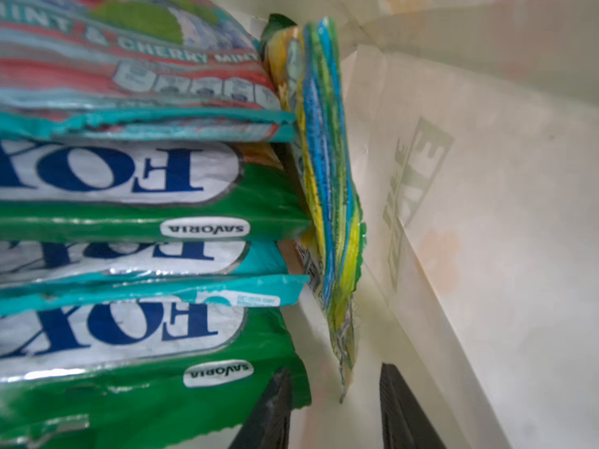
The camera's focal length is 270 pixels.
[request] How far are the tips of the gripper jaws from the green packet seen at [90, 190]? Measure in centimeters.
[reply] I estimate 10.4 centimetres.
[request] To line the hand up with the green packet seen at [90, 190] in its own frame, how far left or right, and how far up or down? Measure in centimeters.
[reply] Shift 8.3 centimetres to the left and 5.6 centimetres up.
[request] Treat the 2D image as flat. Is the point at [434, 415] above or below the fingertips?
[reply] In the 2D image, the point at [434, 415] is below the fingertips.
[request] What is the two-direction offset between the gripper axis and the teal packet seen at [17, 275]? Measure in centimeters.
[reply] The in-plane displacement from the gripper axis to the teal packet seen at [17, 275] amounts to 10.7 centimetres to the left and 3.2 centimetres up.
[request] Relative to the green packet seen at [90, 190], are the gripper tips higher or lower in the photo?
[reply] In the photo, the gripper tips appear lower than the green packet seen at [90, 190].
